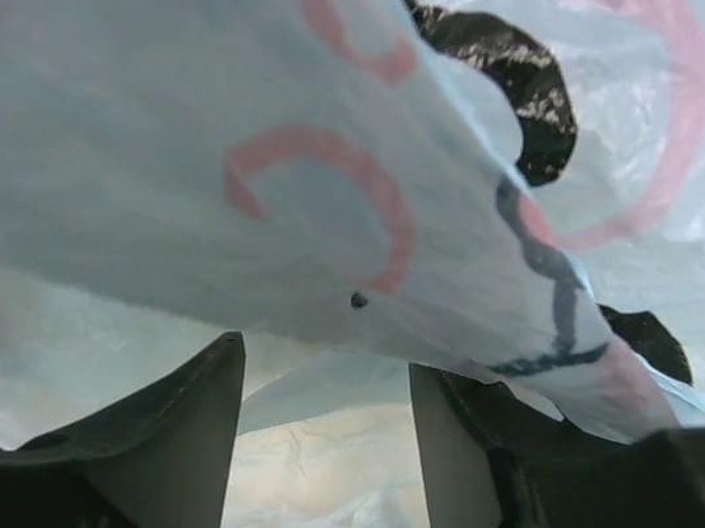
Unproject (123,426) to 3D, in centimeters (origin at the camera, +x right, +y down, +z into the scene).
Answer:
(-3.7, 2.6, 8.2)

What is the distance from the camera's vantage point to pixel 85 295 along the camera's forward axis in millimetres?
180

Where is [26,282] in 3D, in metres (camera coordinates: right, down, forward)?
(-0.112, 0.006, 0.174)

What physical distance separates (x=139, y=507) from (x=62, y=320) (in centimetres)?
13.1

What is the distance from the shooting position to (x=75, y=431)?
0.079 m

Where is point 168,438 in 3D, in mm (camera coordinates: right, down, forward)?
(-31, 30, 86)

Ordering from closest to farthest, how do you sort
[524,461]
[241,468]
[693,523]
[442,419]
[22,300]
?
1. [693,523]
2. [524,461]
3. [442,419]
4. [22,300]
5. [241,468]

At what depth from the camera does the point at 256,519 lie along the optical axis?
0.228 meters

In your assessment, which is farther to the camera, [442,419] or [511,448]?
[442,419]

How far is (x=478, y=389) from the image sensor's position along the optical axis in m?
0.098

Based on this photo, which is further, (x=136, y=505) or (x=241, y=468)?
(x=241, y=468)

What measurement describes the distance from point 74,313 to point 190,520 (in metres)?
0.114

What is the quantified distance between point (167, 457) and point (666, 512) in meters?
0.074

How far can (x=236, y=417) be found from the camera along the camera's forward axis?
13.8 centimetres

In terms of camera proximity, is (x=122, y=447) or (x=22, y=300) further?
(x=22, y=300)

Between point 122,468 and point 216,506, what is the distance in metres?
0.056

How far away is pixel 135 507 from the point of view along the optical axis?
0.239 feet

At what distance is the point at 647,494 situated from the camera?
39 millimetres

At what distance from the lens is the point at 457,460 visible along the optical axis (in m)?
0.088

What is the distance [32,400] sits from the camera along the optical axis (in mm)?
184

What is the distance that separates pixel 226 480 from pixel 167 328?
85mm

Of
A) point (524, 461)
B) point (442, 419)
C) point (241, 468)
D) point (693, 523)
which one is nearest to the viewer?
point (693, 523)

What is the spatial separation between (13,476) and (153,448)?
34 mm
